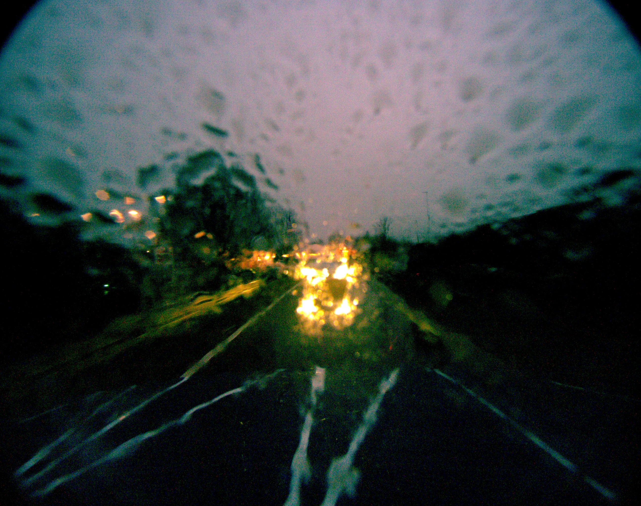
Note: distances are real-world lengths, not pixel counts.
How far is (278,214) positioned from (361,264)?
119ft

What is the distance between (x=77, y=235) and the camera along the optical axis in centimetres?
352

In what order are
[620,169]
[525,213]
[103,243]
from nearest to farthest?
[103,243]
[525,213]
[620,169]

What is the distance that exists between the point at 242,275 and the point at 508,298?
30.3 m

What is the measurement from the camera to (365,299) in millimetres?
8047

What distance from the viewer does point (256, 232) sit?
38.9 ft

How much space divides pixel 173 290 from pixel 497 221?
31.3 m

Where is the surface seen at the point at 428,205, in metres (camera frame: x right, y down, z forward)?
(11.78, -5.47, 24.78)

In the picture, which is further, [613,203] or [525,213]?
[525,213]

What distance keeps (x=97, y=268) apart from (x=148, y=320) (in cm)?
205

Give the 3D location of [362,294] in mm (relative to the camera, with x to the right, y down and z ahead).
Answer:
(1617, 1561, 9011)

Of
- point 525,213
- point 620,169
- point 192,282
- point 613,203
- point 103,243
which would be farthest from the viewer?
point 620,169

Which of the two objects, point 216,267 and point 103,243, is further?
point 216,267

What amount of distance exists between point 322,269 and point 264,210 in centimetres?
448

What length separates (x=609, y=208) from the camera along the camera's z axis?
29.2 ft

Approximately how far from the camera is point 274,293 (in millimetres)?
9999

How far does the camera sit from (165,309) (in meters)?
16.4

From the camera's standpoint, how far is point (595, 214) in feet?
31.0

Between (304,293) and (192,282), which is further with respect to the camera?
(192,282)

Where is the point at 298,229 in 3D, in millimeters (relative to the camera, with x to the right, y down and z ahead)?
(-2477, -2693, 23542)

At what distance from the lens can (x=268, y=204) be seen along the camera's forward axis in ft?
41.3

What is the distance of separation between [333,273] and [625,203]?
11335 mm

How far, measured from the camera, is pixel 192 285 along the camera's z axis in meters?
26.3
